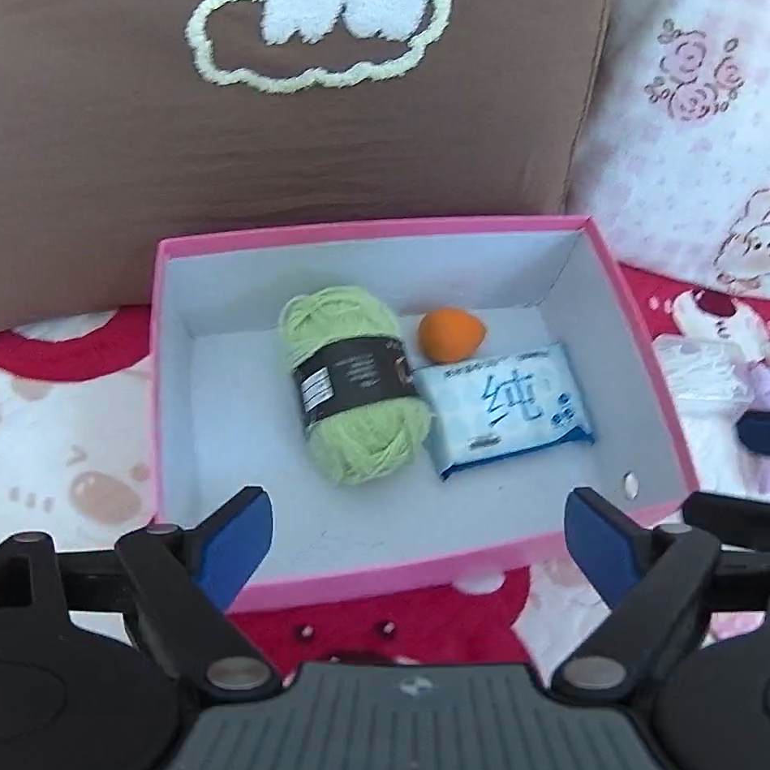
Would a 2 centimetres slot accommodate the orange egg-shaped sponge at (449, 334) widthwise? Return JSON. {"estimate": false}
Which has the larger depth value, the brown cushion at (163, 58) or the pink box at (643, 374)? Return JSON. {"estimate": "pink box"}
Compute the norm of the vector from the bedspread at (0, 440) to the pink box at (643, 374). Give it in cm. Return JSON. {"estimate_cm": 45}
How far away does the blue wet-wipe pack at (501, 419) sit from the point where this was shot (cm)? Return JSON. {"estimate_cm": 41}
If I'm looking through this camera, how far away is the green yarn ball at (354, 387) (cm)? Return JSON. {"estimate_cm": 35}
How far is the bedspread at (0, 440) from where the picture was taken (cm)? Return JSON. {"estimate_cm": 36}
